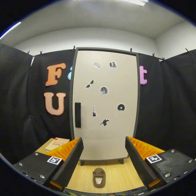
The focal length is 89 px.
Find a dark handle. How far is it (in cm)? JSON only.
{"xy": [77, 115], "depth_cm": 40.2}
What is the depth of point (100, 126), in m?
0.446
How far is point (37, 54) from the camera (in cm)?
89.1
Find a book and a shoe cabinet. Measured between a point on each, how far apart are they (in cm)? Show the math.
Book: pixel (57, 143), depth ~ 65.0 cm
Shoe cabinet: pixel (105, 103), depth ~ 44.1 cm
Difference in the image plane ~ 60.1 cm
Depth difference = 65.0 - 44.1 = 20.9 cm
Straight-line distance = sqrt(difference in the image plane**2 + depth difference**2) = sqrt(60.1**2 + 20.9**2) = 63.6 cm
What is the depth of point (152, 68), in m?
1.099
